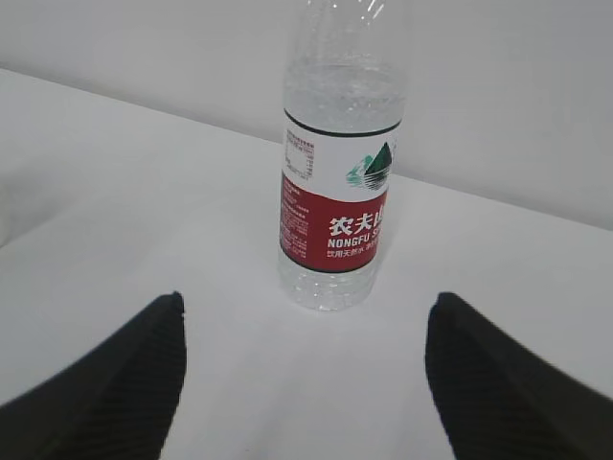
Prompt: Which one is farther, camera-wise: the surface at (531, 51) or the surface at (113, 271)? Tell me briefly.
Response: The surface at (531, 51) is further.

Prompt: Which is closer to the camera if you compare the surface at (507, 445) and the surface at (416, 356)? Tell me briefly.
Response: It looks like the surface at (507, 445) is nearer.

Prompt: What's the depth of the surface at (515, 131) in this frame? Roughly is fine. Tell me briefly.
Response: 40 cm.

Prompt: How far does the camera sit from the surface at (35, 295)? Roughly is fine. Tell me briefly.
Response: Around 29 cm.

